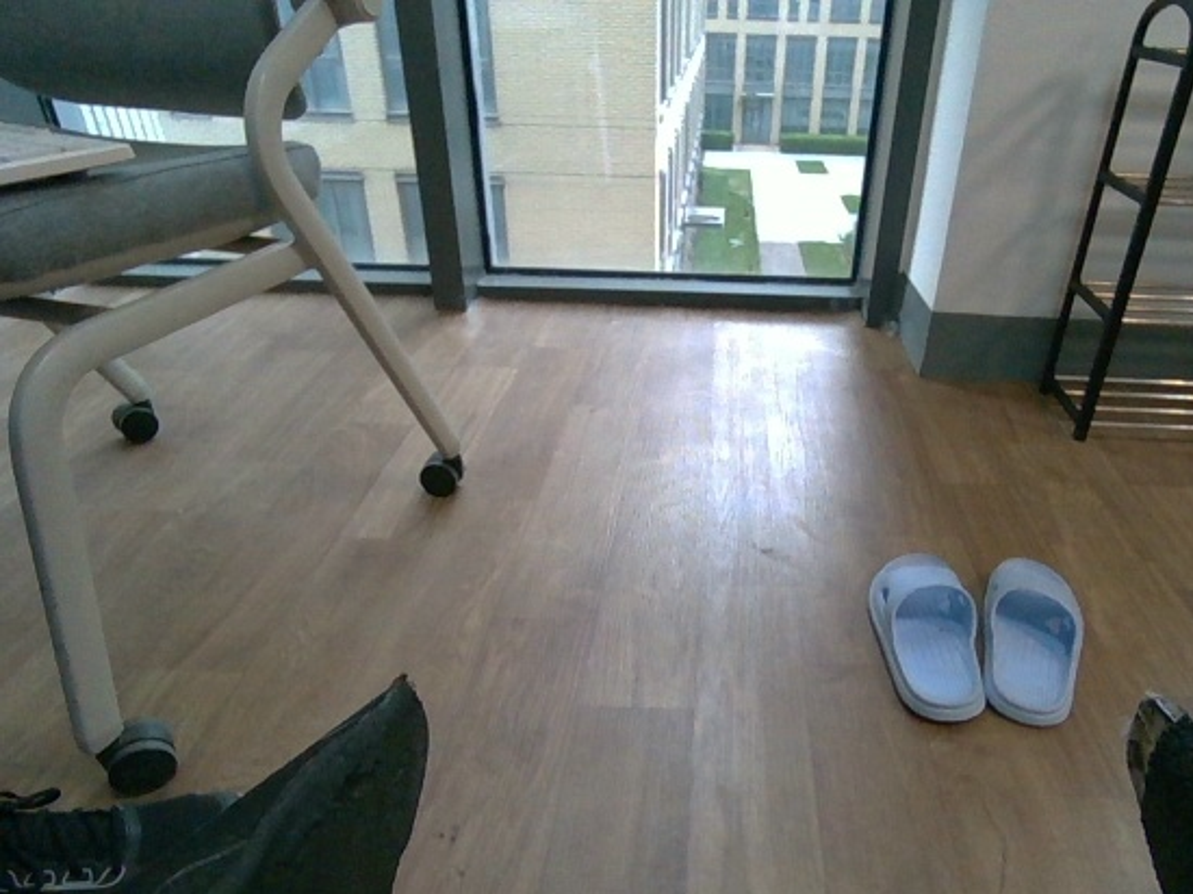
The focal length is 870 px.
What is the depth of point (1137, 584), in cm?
97.2
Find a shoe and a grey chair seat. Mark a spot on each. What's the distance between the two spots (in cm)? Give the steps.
Shoe: at (59, 856), depth ≈ 58.5 cm
Grey chair seat: at (152, 207), depth ≈ 67.4 cm
Offset across the image ≈ 47.7 cm
Depth offset = 67.4 - 58.5 = 8.9 cm
Distance = sqrt(offset across the image^2 + depth offset^2) = sqrt(47.7^2 + 8.9^2) = 48.5 cm
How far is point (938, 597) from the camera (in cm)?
87.9
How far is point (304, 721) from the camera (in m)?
0.757
